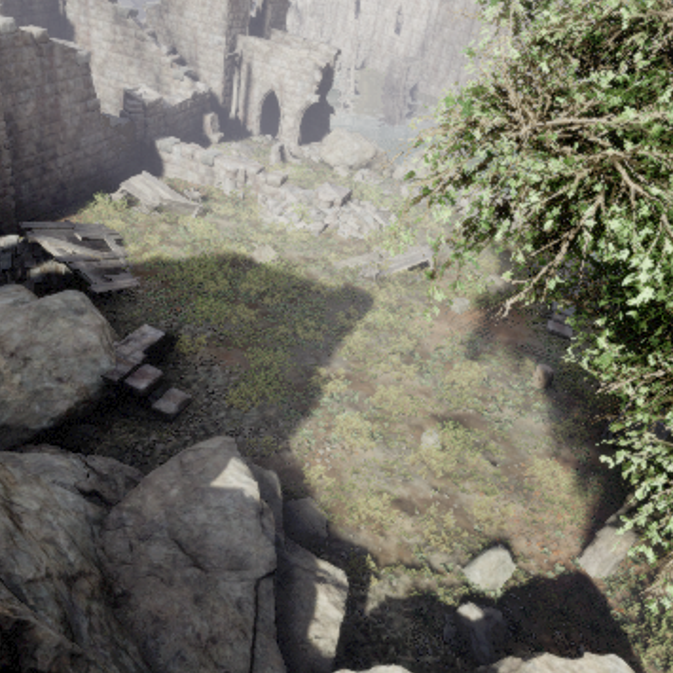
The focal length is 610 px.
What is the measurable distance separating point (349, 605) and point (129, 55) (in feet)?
101

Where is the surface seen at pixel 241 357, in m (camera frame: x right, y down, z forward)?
(-2.69, 0.57, 16.67)

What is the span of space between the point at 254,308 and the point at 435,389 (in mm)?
6285

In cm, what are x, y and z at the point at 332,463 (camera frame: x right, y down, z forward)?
(-15, 289, 1396)

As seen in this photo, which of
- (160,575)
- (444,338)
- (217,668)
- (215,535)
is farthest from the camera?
(444,338)

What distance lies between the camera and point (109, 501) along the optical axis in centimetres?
1090

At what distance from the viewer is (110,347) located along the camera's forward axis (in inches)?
587

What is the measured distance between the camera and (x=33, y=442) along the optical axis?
1295 centimetres

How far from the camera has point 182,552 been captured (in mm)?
9619

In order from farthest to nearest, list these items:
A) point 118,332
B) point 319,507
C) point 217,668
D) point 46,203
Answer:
point 46,203
point 118,332
point 319,507
point 217,668

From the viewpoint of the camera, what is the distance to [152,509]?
34.1 ft

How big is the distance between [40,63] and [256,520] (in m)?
19.1

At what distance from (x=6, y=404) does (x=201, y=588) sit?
6980 mm

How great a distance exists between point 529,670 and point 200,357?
36.6 feet

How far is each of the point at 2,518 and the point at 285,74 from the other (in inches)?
1239

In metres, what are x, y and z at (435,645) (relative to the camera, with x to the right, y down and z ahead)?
(1.62, 5.27, 10.69)

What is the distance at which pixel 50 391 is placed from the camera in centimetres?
1345

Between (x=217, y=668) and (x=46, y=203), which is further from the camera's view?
(x=46, y=203)

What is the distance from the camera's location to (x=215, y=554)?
9.67m

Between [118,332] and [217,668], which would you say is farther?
[118,332]

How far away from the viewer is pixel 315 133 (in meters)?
38.6

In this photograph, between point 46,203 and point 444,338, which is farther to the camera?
point 46,203

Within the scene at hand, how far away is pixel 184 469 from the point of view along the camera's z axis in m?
11.5
